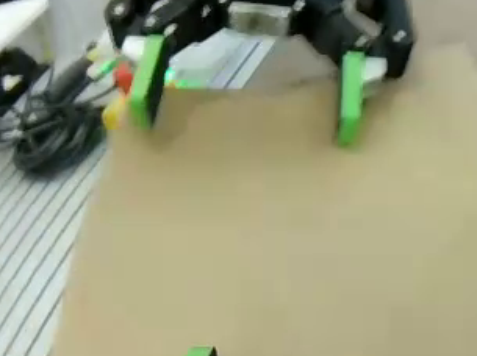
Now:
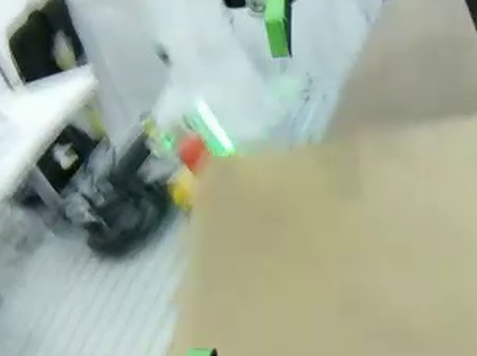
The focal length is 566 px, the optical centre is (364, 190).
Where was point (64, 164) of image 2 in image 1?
[7, 87]
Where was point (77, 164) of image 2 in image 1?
[21, 88]
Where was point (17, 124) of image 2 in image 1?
out of view
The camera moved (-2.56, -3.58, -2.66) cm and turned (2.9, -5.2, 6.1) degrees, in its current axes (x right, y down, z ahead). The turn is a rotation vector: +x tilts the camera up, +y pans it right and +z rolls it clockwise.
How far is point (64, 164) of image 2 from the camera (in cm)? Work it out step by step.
Match in image 1: (7, 87)
Lens distortion: too large to triangulate
Depth ≈ 136.1 cm
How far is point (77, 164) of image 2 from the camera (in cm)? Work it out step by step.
Match in image 1: (21, 88)
Lens distortion: too large to triangulate
Depth ≈ 137.1 cm
